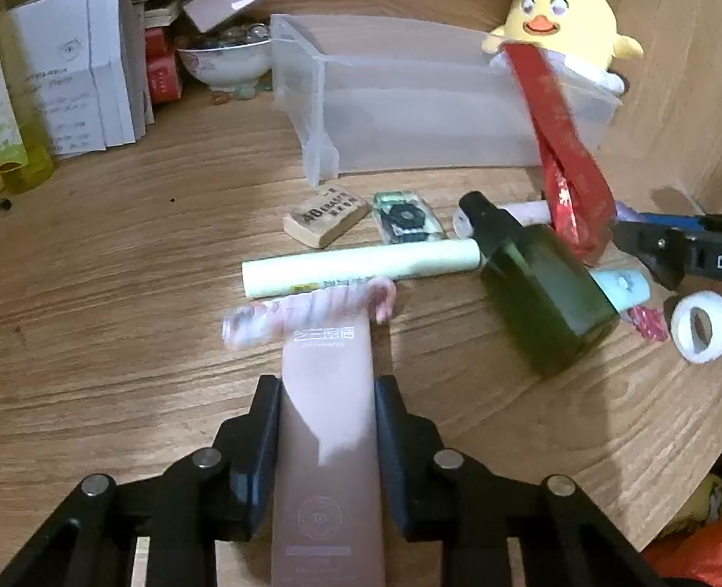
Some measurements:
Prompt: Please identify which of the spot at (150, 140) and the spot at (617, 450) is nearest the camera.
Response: It's the spot at (617, 450).

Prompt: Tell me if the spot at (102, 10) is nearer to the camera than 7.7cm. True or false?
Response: false

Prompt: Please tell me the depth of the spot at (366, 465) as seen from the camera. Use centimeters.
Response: It's roughly 10cm from the lens.

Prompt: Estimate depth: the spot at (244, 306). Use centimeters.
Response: Estimated at 15cm.

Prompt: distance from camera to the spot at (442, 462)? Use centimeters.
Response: Maybe 7cm.

